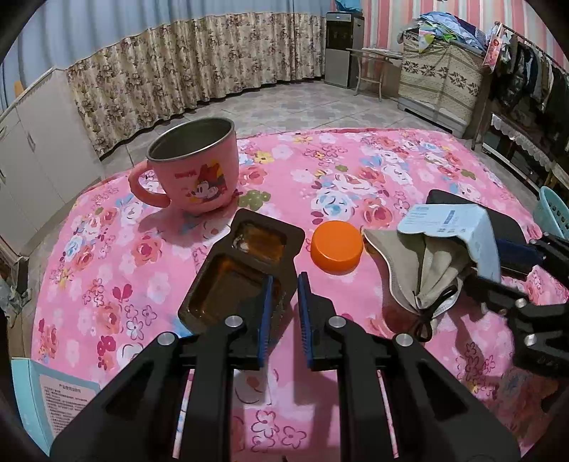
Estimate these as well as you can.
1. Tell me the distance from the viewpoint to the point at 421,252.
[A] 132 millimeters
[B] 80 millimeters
[A]
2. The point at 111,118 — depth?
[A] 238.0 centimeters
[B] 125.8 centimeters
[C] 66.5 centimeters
[B]
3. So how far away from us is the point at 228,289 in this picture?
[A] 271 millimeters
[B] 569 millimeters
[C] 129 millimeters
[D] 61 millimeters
[C]
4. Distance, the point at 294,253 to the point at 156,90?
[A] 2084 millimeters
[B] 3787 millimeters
[A]
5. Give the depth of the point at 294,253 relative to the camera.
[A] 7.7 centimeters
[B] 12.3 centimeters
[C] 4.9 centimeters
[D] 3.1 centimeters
[B]
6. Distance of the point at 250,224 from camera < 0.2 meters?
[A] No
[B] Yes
[B]
